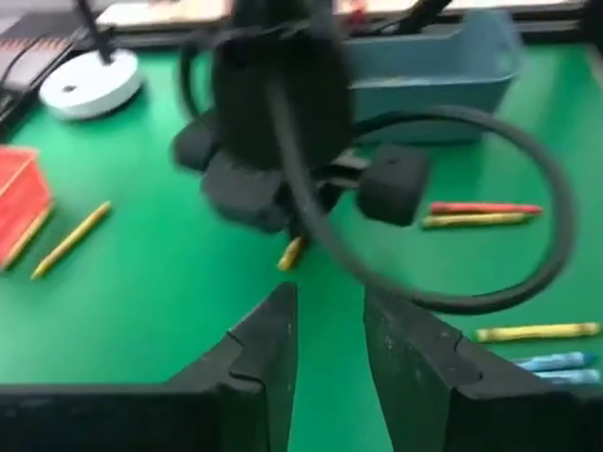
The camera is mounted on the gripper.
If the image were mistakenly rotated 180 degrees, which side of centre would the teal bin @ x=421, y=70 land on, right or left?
Left

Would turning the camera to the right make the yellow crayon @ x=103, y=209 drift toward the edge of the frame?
Yes

